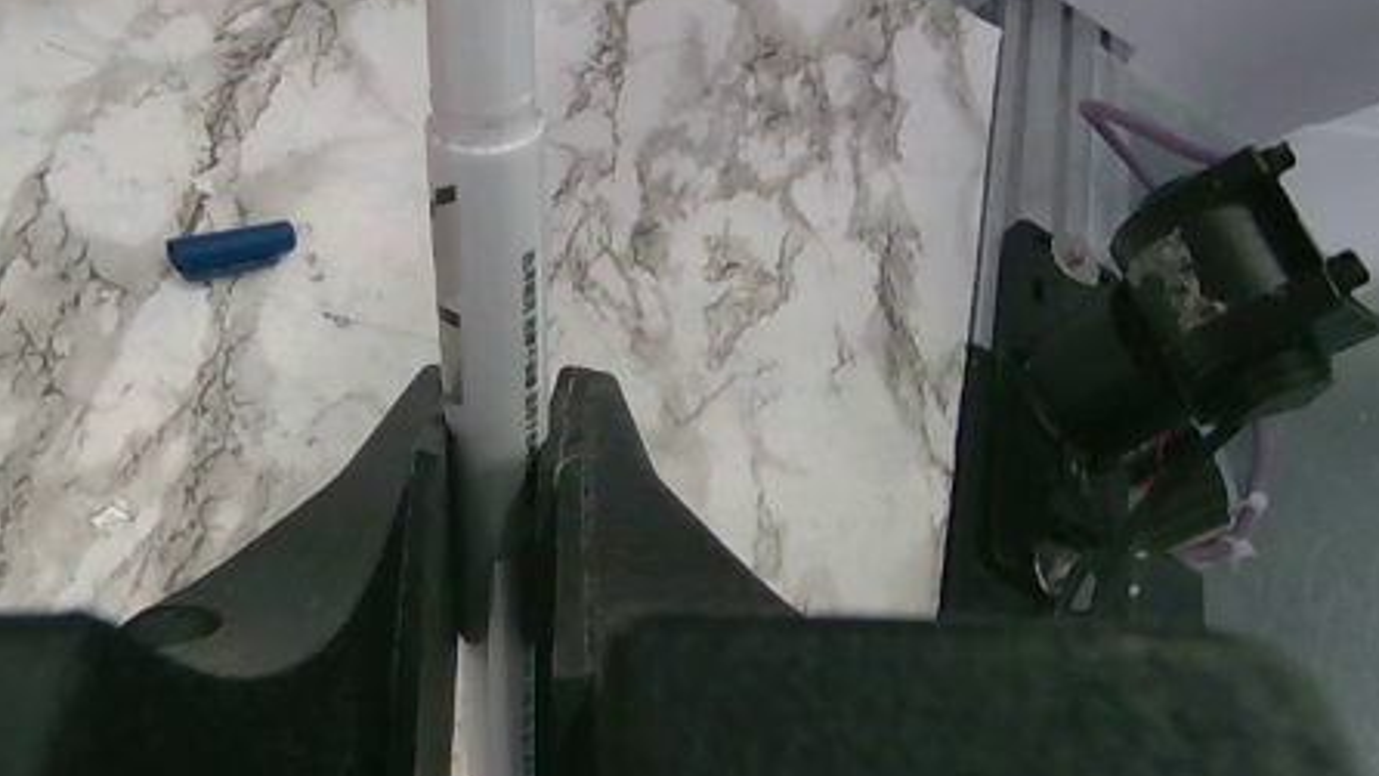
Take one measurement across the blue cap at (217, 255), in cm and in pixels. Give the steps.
Real span ≈ 4.1 cm
Opposite edges: (171, 262), (294, 244)
Span in pixels = √((294 - 171)² + (262 - 244)²) = 124 px
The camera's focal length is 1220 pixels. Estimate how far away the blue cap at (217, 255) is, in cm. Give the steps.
Depth = focal length · real span / span in pixels = 1220 · 4.1 / 124 = 40.3 cm
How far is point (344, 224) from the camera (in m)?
0.431
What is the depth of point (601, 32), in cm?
54.9
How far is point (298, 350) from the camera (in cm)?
39.6
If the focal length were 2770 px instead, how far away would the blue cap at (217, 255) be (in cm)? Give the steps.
Depth = focal length · real span / span in pixels = 2770 · 4.1 / 124 = 91.6 cm
